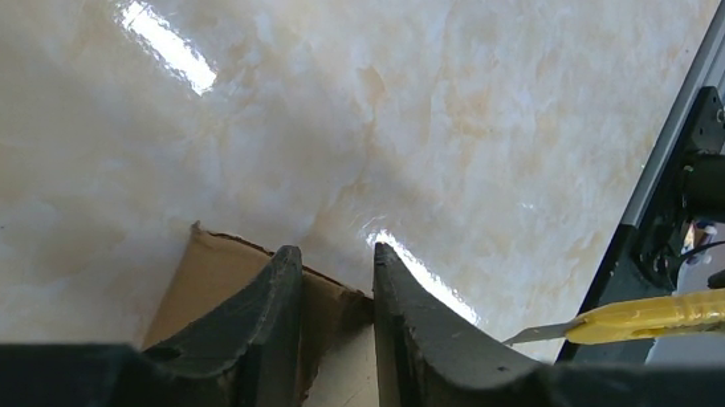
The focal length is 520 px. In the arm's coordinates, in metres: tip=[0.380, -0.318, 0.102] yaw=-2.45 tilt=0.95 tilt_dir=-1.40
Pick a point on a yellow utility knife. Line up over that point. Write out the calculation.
Yellow utility knife: pixel (712, 310)
Going straight down, the gripper lands at: (219, 221)
Gap right in the image ≈ 0.083 m
Gap up in the image ≈ -0.014 m
Image right, in the arm's axes = (cos(yaw), sin(yaw)) = (cos(-2.45), sin(-2.45)) = (-0.770, -0.638)
Image up, in the arm's axes = (-sin(yaw), cos(yaw)) = (0.638, -0.770)
Move = gap right × image right + gap up × image up = 0.083 × (-0.770, -0.638) + (-0.014) × (0.638, -0.770) = (-0.073, -0.042) m
Target = tip + move = (0.380, -0.318) + (-0.073, -0.042) = (0.307, -0.360) m
Distance to move = √((-0.073)² + (-0.042)²) = 0.084 m
Lined up before the move (within 0.02 m)? 0.084 ≥ 0.02, so no
